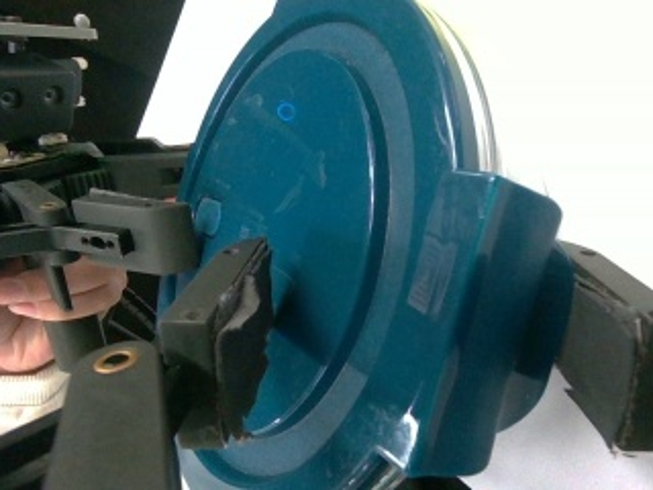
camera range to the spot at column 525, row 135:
152 millimeters
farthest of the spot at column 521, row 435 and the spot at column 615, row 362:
the spot at column 521, row 435
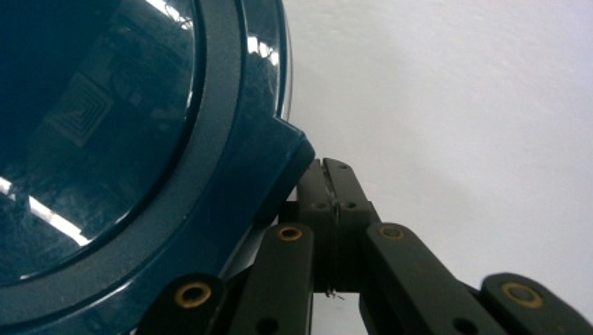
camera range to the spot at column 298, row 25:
146 millimeters
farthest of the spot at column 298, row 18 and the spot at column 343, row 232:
the spot at column 298, row 18
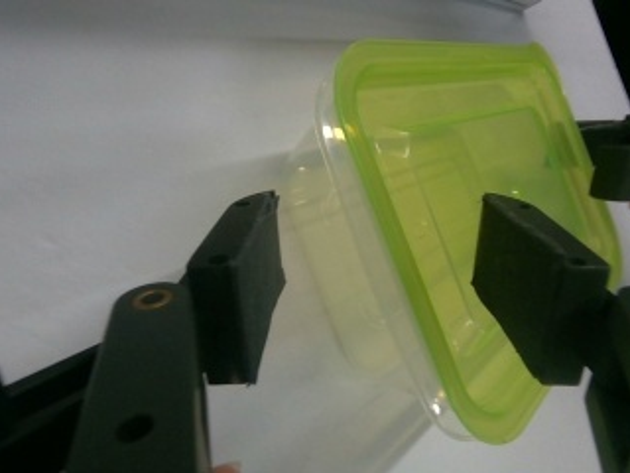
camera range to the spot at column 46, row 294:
100 millimeters
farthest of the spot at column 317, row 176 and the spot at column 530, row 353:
the spot at column 317, row 176
